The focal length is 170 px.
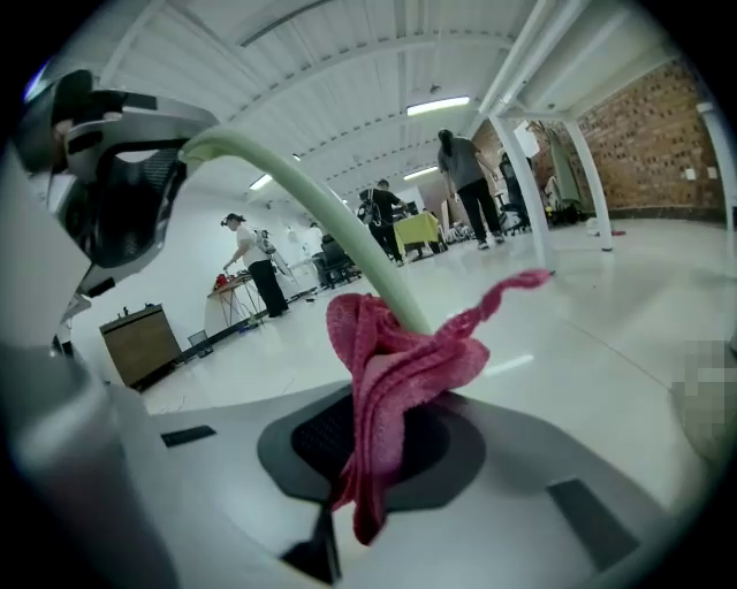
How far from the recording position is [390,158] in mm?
4165

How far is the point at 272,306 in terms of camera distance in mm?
2199

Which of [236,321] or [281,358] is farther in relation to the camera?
[236,321]

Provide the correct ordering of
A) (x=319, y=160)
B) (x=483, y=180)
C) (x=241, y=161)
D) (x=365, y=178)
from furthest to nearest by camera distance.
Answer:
(x=365, y=178) → (x=319, y=160) → (x=241, y=161) → (x=483, y=180)

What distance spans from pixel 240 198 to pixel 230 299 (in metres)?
2.531

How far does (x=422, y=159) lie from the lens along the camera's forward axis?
4.625 metres

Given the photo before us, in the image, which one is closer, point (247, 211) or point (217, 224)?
point (217, 224)

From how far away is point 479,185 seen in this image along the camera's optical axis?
5.449 ft

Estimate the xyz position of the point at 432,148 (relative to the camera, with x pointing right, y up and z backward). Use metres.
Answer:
(1.731, 4.302, -4.092)

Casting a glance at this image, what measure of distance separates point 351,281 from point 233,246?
2.564 meters

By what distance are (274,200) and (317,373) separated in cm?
547.4

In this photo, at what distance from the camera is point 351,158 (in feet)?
12.021

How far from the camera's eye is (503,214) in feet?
8.913

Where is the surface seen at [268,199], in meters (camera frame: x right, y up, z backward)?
(-2.882, 2.623, -4.015)

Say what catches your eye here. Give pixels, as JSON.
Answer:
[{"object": "brush", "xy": [358, 247]}, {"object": "red cloth", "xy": [386, 369]}]

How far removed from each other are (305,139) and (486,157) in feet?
12.585

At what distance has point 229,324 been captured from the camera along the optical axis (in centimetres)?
240.8

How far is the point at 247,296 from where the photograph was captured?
9.535ft
